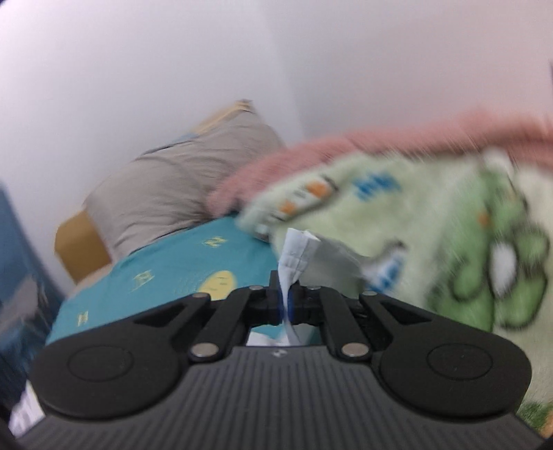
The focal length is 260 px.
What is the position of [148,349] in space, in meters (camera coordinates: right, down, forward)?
(-0.033, 0.034, 0.051)

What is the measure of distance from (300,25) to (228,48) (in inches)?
12.30

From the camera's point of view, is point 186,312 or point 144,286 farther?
point 144,286

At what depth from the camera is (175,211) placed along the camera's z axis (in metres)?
0.686

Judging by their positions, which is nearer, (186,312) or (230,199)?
(186,312)

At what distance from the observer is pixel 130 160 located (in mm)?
814

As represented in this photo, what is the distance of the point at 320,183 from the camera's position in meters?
0.405

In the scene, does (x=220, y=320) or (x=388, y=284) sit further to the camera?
(x=388, y=284)

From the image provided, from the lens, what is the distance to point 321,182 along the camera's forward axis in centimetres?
40.5

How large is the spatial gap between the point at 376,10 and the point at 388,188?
0.468 meters

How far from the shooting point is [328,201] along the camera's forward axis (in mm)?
380

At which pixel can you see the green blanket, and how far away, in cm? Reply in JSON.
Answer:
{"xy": [431, 221], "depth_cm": 23.9}

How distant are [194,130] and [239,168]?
0.234m

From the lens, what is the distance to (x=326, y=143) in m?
0.503

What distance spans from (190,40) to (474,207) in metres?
1.032

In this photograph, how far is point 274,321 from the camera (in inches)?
3.66

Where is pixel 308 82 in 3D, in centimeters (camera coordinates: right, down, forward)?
(9.8, -48.2, 85.3)

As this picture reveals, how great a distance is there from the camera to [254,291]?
0.324ft
